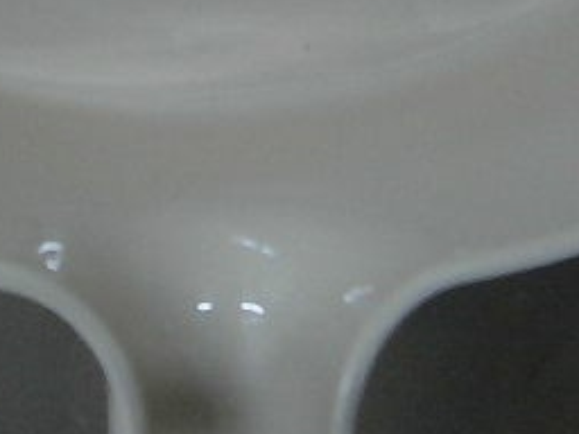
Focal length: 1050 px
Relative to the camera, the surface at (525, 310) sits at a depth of 21.8 cm.
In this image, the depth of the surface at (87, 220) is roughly 15.0 cm.
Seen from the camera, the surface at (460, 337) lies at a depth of 21.8 cm.
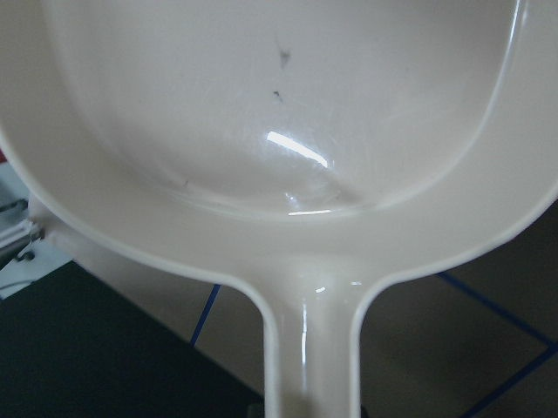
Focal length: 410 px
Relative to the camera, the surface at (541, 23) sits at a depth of 16.3 cm.
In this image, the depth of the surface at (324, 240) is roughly 15.9 cm.
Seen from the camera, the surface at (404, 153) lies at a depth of 17.7 cm.
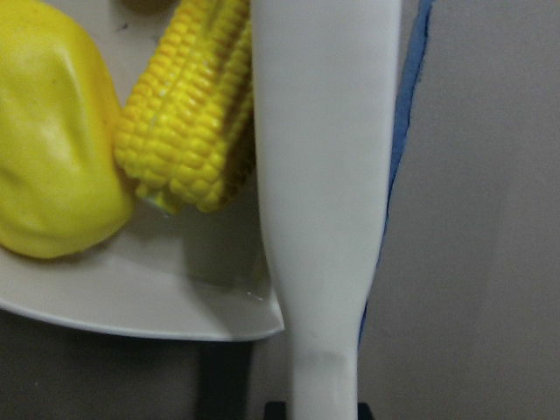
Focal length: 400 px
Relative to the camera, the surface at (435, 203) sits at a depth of 20.1 cm.
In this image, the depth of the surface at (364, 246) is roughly 11.6 cm.
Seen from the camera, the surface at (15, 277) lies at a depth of 15.1 cm.
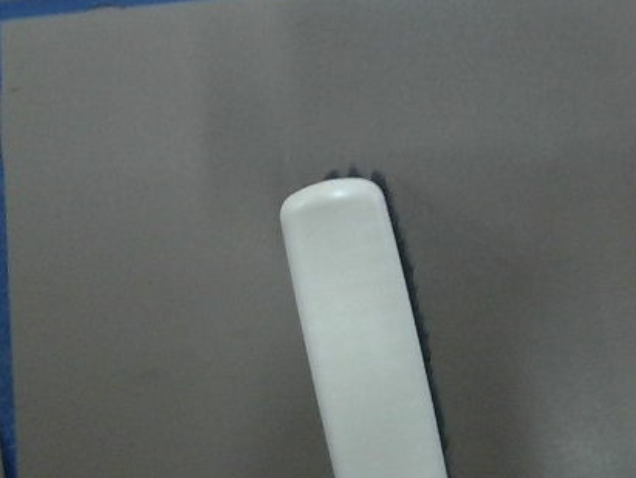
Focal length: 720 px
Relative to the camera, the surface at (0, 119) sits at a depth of 34.0 cm.
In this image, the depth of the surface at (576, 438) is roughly 29.6 cm.
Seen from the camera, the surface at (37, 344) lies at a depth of 34.2 cm.
